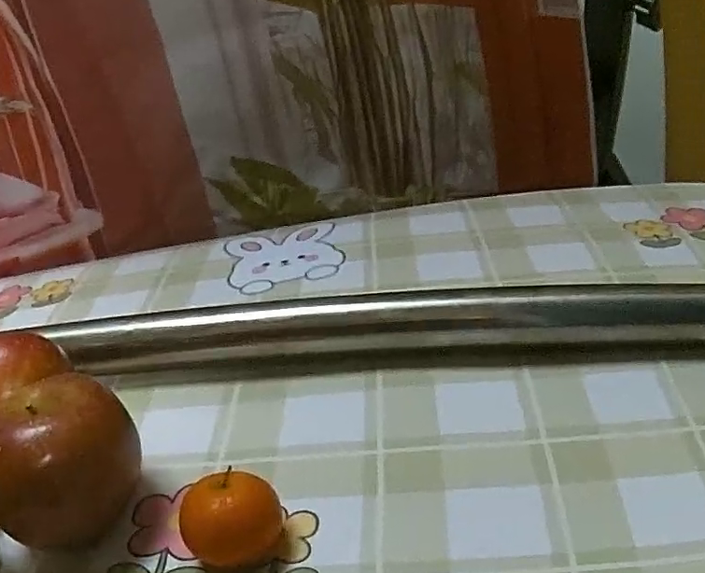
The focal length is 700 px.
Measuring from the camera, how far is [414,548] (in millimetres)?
224

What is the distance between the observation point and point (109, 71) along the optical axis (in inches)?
23.78

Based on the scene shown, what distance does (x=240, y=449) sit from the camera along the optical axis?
278mm

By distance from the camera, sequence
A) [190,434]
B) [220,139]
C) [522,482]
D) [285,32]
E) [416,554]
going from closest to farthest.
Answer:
[416,554]
[522,482]
[190,434]
[285,32]
[220,139]

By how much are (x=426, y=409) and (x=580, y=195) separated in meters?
0.25

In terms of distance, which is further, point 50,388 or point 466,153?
point 466,153

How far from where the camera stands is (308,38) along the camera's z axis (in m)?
0.61

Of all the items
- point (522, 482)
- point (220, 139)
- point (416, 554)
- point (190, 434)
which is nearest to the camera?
point (416, 554)

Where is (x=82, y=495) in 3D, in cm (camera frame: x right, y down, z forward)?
(-9.2, 7.1, 21.8)

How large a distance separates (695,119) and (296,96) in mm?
348

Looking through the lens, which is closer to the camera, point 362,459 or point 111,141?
point 362,459

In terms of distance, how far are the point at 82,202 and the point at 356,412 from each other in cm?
48.2

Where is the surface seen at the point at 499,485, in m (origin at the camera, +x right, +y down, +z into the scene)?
(0.055, 0.069, 0.244)

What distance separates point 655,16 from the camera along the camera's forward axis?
77.0cm

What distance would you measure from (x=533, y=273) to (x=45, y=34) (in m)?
0.48

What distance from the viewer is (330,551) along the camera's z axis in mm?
226

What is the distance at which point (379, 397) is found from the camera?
29.6cm

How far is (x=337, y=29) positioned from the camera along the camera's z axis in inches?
23.75

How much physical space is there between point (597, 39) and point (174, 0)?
549 millimetres

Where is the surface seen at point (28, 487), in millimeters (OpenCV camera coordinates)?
(-110, 67, 212)

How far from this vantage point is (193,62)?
0.61 meters

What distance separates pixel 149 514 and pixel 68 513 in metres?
0.04

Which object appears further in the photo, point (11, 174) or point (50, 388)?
point (11, 174)
